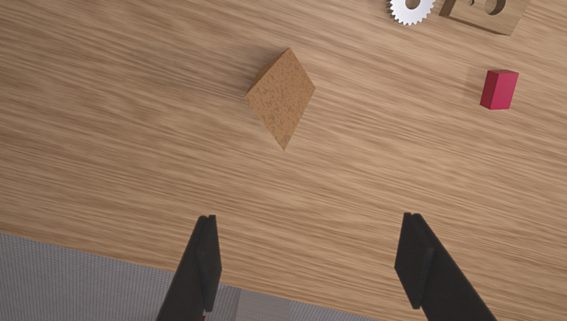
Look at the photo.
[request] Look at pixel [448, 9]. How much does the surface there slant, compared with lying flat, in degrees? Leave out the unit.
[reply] 89
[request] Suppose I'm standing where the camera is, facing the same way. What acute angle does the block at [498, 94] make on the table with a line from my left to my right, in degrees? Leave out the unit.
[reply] 87
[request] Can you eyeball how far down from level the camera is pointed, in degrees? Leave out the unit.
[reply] 64
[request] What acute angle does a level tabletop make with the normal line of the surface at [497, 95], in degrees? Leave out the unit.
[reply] 89
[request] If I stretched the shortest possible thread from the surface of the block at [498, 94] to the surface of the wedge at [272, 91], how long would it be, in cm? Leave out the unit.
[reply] 17.8
